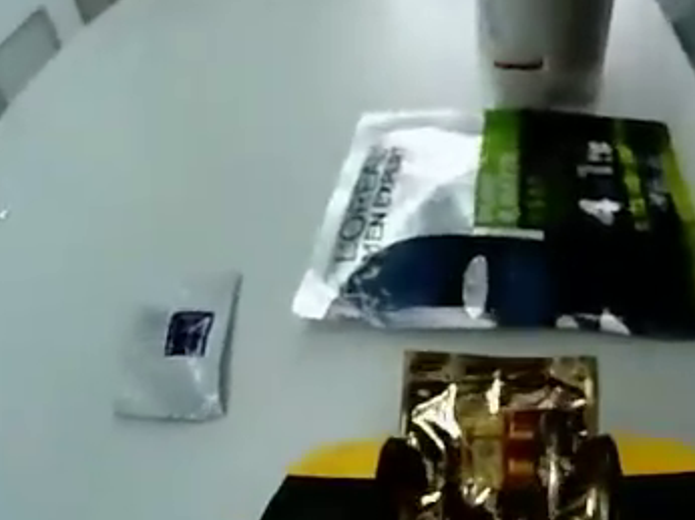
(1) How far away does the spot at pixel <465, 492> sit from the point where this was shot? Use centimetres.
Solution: It's about 11.2 cm away.
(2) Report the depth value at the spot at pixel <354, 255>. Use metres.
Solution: About 0.166 m from the camera.
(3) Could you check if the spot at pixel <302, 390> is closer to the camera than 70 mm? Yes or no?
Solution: No
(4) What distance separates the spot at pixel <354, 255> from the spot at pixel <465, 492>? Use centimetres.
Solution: They're about 9.5 cm apart.
